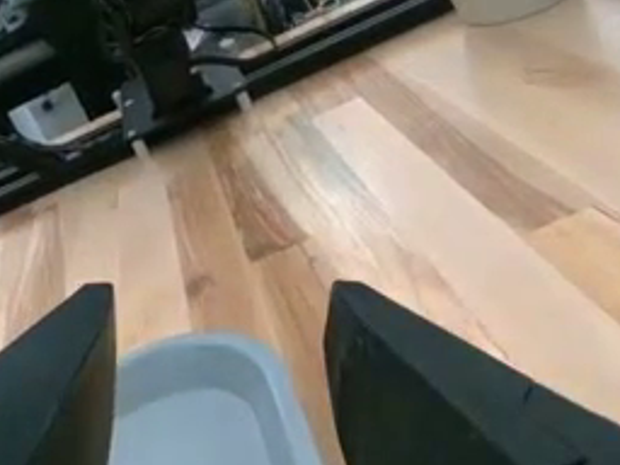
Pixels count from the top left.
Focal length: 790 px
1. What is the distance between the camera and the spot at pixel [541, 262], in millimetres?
The spot at pixel [541, 262] sits about 400 millimetres away.
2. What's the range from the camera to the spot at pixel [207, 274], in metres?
Its depth is about 0.497 metres.
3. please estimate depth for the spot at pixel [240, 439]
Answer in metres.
Roughly 0.362 metres from the viewpoint.
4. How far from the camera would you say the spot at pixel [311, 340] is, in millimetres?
Somewhere near 408 millimetres.
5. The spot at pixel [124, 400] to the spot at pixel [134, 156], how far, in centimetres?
36.9 centimetres or so.
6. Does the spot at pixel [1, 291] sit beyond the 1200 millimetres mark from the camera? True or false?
false
